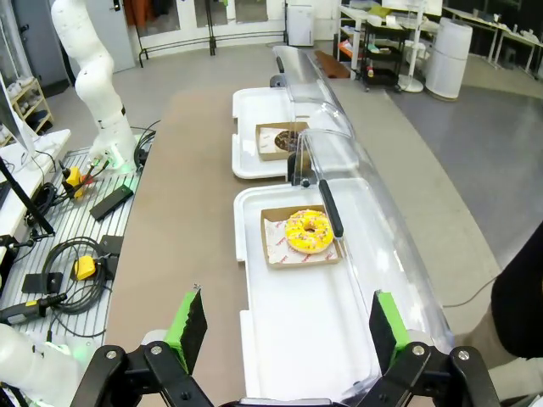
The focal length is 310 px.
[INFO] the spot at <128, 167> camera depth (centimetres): 97.8
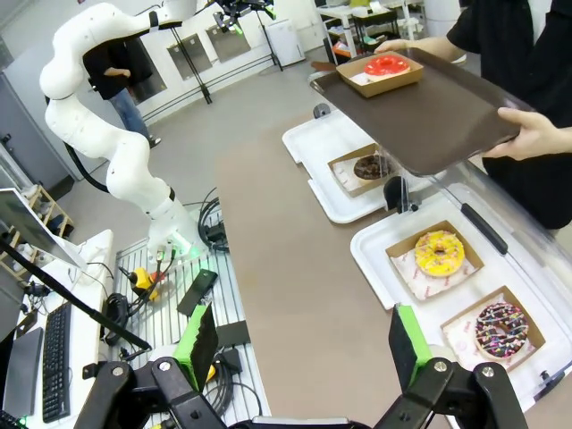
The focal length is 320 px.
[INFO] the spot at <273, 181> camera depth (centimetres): 89.7
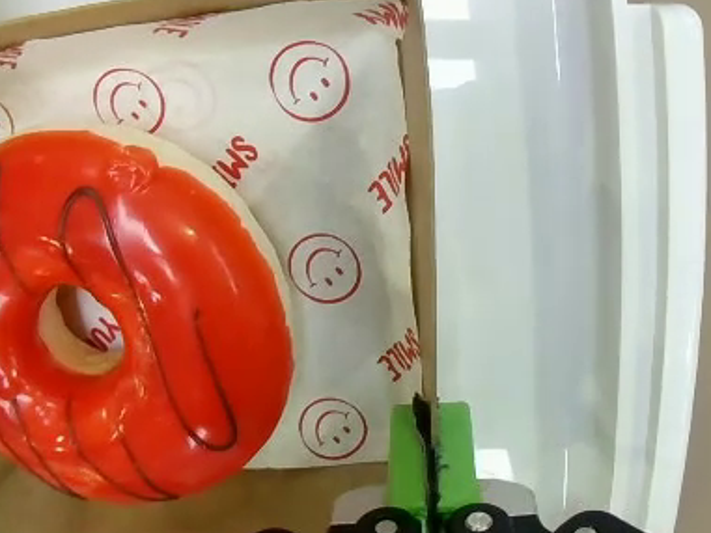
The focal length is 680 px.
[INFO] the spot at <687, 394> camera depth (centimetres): 14.8
